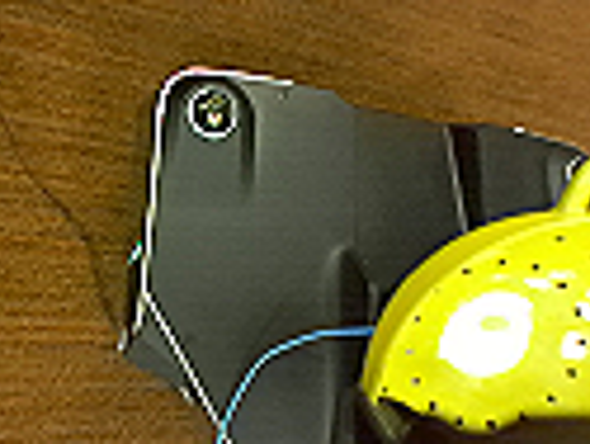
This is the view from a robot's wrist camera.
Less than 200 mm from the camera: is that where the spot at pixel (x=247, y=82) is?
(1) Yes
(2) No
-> (2)
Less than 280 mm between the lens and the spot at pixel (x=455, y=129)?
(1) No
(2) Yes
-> (1)
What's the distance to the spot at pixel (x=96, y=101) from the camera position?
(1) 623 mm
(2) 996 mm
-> (1)
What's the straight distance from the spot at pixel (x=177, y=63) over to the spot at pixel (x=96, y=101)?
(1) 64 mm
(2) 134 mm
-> (2)
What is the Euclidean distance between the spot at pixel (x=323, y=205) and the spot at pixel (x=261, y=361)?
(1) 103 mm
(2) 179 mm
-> (2)
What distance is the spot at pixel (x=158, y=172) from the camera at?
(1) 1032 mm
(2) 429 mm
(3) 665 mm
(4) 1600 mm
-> (2)
